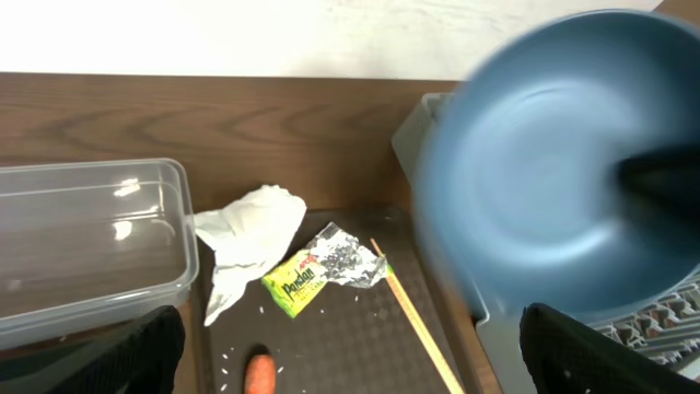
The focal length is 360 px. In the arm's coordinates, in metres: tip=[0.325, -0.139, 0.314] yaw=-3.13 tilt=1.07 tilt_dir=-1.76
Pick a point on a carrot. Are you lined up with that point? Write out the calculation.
Carrot: at (260, 373)
Spot straight below the gripper: below the image
Offset right in the image ~ 0.014 m
Offset up in the image ~ 0.021 m
Image right, in the arm's axes = (cos(yaw), sin(yaw)) = (cos(-3.13), sin(-3.13)) = (-1.000, -0.012)
Image up, in the arm's axes = (-sin(yaw), cos(yaw)) = (0.012, -1.000)
Move = offset right * image right + offset up * image up = 0.014 * (-1.000, -0.012) + 0.021 * (0.012, -1.000) = (-0.014, -0.021) m
Goal = tip + move = (0.325, -0.139) + (-0.014, -0.021) = (0.311, -0.160) m
Length of the move = sqrt((-0.014)**2 + (-0.021)**2) = 0.025 m
Lined up (within 0.02 m)? 0.025 >= 0.02, so no
